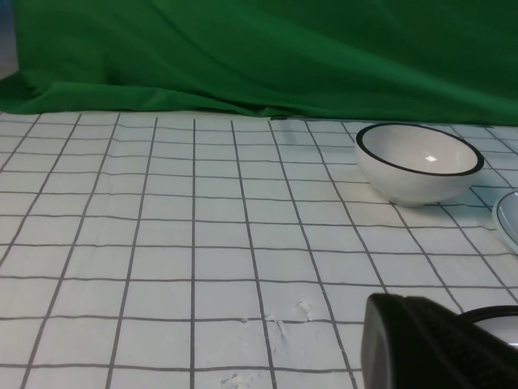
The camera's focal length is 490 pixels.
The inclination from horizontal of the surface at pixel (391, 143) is 51°.
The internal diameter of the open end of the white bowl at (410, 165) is 4.1 inches.
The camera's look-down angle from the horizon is 31°.
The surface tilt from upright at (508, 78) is 0°.
